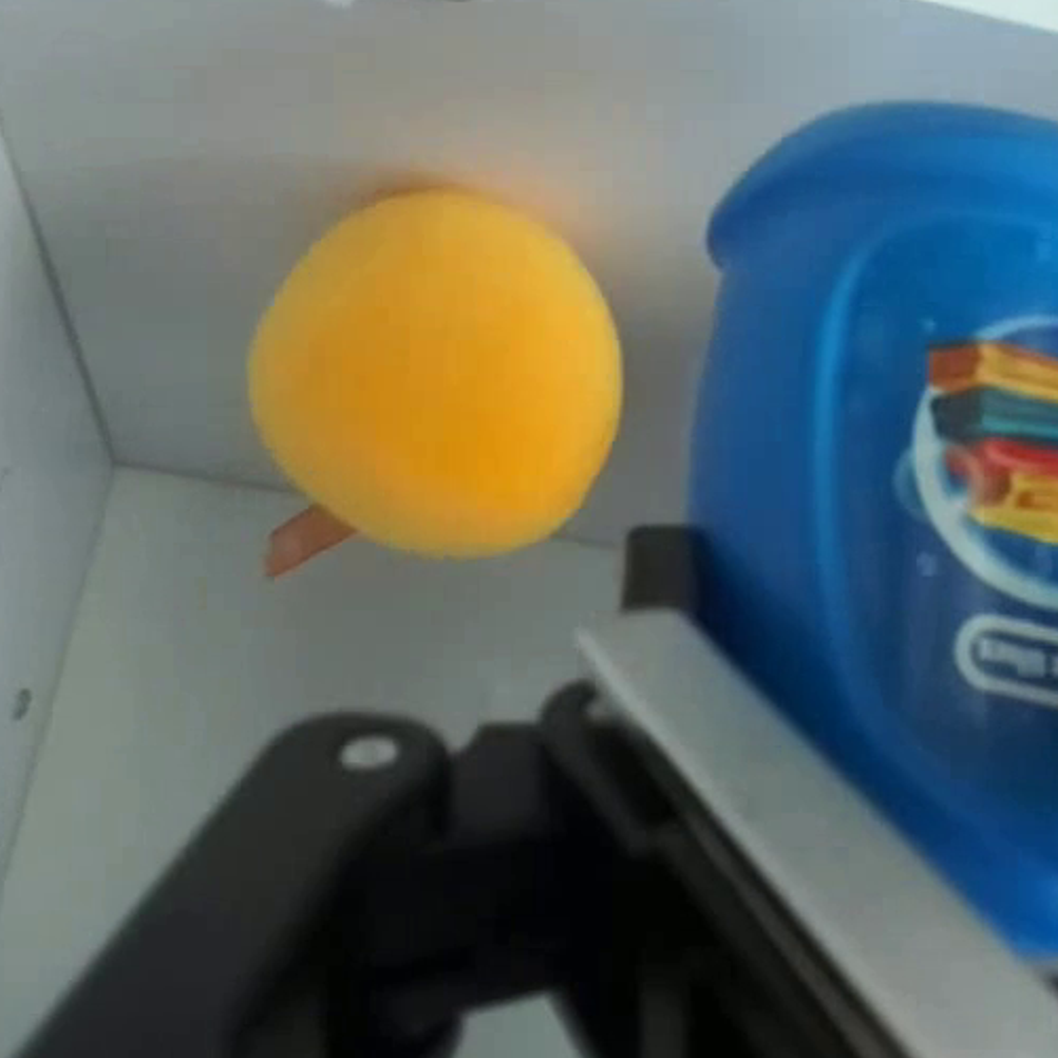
Q1. Which way, left or right, should the view swing so the shot moves off the blue bottle at 1016,474 and onto the round yellow toy?
A1. left

Q2. If one person said the blue bottle at 1016,474 is left of the round yellow toy and another said the round yellow toy is left of the blue bottle at 1016,474, which claim would be wrong, the second claim or the first claim?
A2. the first claim

Q3. If someone said the round yellow toy is nearer the camera than the blue bottle at 1016,474, would they be right or wrong?
A3. wrong

Q4. Considering only the blue bottle at 1016,474 and the round yellow toy, is the round yellow toy in the background or the foreground?
A4. the background

